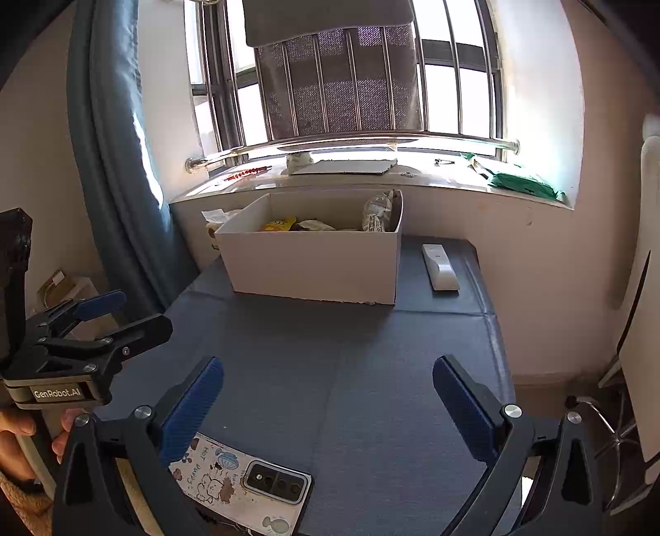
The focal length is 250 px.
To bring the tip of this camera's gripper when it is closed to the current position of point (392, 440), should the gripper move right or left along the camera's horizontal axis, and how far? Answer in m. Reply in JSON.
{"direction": "right", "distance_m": 0.066}

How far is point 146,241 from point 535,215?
1050mm

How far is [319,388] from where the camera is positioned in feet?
0.908

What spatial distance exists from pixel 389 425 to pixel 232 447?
6.62 inches

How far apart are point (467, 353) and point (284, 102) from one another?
1044 millimetres

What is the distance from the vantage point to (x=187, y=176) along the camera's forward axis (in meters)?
0.805

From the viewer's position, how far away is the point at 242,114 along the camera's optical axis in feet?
2.949

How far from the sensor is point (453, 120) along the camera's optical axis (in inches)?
27.19

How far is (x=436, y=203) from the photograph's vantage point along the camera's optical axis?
0.498 meters

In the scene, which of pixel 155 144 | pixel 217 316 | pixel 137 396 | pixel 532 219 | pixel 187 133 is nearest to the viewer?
pixel 137 396

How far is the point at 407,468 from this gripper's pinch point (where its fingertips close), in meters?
0.168

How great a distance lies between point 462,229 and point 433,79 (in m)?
0.617

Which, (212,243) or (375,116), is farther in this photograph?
(375,116)

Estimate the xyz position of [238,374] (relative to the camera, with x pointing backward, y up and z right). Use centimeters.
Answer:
(-30.1, -11.5, -11.2)

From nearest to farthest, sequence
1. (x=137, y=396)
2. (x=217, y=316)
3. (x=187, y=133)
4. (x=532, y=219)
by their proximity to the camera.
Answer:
(x=137, y=396) < (x=217, y=316) < (x=532, y=219) < (x=187, y=133)

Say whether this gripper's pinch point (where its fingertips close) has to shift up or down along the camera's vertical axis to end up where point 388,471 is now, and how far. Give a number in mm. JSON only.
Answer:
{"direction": "down", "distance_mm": 139}

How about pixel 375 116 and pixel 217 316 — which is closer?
pixel 217 316

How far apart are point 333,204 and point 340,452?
17.47 inches

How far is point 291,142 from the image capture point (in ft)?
2.979

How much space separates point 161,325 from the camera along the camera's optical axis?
13.4 centimetres

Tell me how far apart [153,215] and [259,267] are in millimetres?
480

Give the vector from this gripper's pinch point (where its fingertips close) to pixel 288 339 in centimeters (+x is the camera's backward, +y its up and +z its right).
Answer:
(-21.5, -3.8, -5.2)

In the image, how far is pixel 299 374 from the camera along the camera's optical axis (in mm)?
295

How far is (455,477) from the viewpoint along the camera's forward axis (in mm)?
166

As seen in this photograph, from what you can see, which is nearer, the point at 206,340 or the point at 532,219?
the point at 206,340

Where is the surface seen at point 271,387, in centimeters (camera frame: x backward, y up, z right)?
(-28.1, -12.2, -6.4)

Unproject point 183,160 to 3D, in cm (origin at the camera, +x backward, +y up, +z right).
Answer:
(-77.0, 47.3, -53.7)
